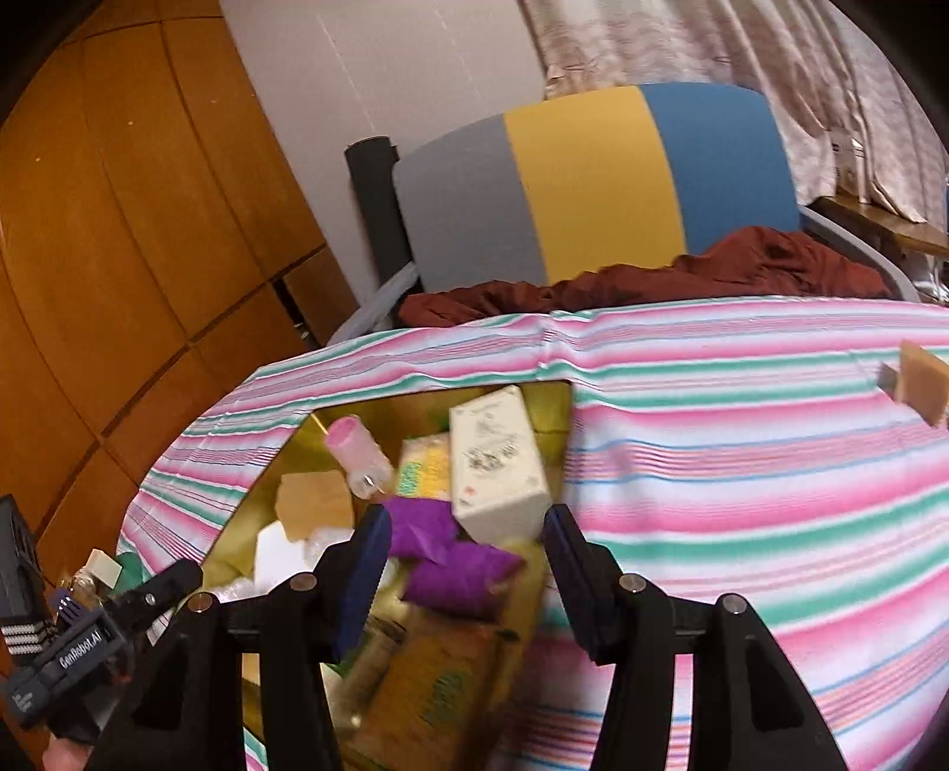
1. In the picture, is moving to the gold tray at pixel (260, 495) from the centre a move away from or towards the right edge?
away from
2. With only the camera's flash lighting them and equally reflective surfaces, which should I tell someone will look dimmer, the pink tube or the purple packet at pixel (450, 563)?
the pink tube
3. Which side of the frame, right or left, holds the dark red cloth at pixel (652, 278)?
right
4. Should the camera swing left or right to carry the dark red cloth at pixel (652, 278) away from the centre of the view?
left
